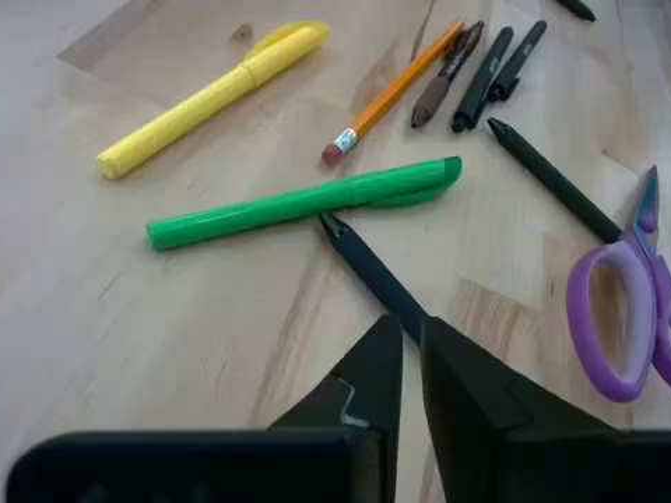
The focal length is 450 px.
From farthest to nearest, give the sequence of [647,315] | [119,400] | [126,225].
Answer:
[647,315] → [126,225] → [119,400]

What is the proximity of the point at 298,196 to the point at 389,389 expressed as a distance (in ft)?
0.36

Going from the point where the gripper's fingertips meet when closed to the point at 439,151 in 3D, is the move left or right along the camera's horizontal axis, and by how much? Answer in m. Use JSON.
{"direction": "right", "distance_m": 0.034}

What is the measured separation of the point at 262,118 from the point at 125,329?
0.10m

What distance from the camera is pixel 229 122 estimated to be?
0.19 m

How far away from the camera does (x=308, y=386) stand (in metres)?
0.14

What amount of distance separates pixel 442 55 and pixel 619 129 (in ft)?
0.47

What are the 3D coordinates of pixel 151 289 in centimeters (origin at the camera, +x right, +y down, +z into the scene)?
(-5.6, 1.2, 14.3)

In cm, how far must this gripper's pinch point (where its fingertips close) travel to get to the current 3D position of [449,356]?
2.8

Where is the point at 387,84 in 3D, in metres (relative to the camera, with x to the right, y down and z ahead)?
(0.028, -0.089, 0.240)

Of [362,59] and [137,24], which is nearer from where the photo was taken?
[137,24]

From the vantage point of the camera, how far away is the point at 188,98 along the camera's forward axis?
18.0 centimetres

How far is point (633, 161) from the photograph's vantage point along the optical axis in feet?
0.95

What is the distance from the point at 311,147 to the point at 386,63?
0.09 meters

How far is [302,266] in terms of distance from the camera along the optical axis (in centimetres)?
16.3

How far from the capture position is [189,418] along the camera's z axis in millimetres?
127

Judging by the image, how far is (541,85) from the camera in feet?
0.98

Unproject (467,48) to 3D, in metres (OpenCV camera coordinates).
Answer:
(0.082, -0.126, 0.276)

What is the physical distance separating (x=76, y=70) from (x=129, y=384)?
12.5 cm

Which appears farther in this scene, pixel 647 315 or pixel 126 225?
pixel 647 315

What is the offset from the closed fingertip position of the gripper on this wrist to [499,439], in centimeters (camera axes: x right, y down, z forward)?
(0.2, 0.3, -5.3)

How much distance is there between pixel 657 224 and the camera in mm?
248

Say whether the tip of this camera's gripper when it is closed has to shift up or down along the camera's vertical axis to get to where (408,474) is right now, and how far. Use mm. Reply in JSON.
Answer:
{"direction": "down", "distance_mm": 47}

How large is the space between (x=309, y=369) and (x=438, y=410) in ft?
0.22

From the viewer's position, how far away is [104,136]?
0.17m

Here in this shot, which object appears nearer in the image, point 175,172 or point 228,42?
point 175,172

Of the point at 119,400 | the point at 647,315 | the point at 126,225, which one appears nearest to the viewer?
the point at 119,400
